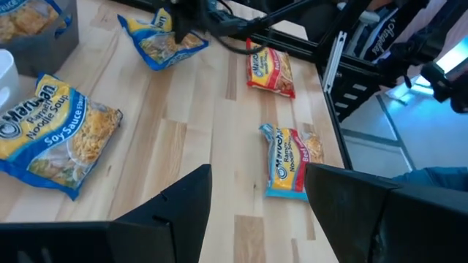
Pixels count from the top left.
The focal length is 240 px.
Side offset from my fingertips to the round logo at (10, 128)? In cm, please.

left 25.4 cm

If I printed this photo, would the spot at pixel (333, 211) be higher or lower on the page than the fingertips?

lower

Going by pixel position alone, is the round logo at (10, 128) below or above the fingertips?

above

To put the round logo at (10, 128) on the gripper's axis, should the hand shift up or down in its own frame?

down

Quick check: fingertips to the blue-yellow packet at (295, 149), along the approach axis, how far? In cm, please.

28.1 cm

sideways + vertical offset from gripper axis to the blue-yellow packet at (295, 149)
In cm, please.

right 9.1 cm / down 10.9 cm

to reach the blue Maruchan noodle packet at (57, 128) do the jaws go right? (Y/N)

N

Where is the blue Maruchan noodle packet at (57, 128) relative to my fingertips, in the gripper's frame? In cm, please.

left 22.5 cm / down 3.4 cm / forward 16.9 cm

